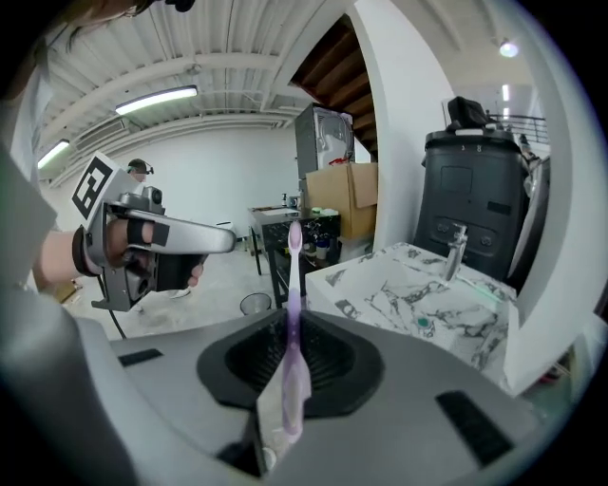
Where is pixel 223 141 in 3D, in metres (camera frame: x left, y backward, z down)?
(1.469, -2.340, -2.037)

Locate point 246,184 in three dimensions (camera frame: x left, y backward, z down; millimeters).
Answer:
(1046, -2760, -1217)

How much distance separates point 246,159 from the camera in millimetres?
2618

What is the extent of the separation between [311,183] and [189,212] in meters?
2.664

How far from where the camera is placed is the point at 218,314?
1.185m

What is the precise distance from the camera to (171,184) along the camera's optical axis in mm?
2177

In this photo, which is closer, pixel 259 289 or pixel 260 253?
pixel 259 289

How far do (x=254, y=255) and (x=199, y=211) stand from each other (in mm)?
1511

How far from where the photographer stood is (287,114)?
2.237 m

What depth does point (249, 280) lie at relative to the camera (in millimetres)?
1730

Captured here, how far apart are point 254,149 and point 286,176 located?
2.938ft

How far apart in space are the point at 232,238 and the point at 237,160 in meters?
3.168

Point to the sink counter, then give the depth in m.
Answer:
(380,284), 0.487 m

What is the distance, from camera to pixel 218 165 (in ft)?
8.013

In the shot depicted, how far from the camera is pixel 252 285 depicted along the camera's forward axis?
1626 mm

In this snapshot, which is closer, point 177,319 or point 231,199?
point 177,319

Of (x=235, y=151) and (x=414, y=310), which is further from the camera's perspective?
(x=235, y=151)

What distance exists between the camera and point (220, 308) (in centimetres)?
125.8

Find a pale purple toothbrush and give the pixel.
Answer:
(294, 284)
